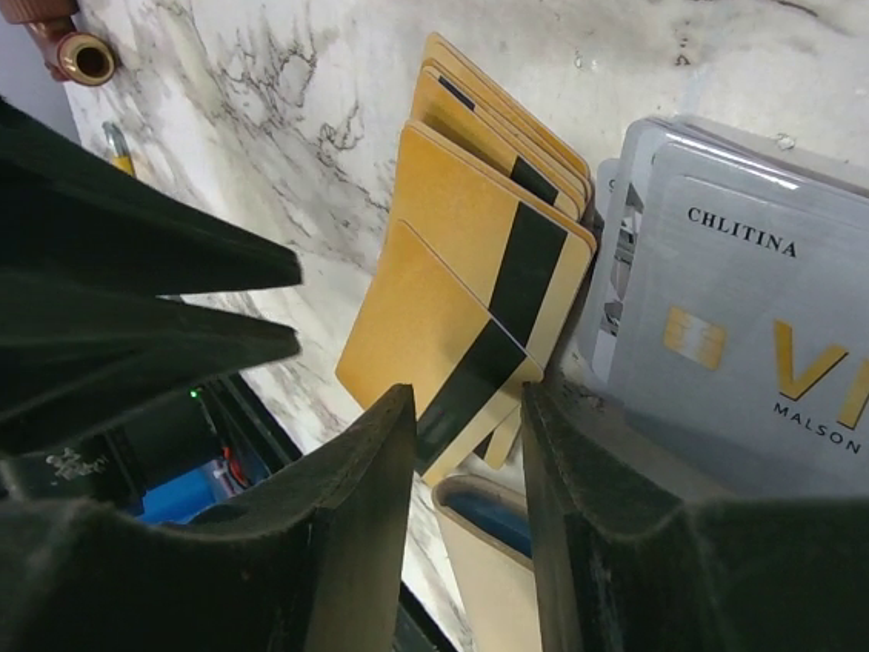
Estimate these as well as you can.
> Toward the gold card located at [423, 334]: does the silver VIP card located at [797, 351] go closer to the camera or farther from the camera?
Farther
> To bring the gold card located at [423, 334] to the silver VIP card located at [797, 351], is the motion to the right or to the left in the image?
Right
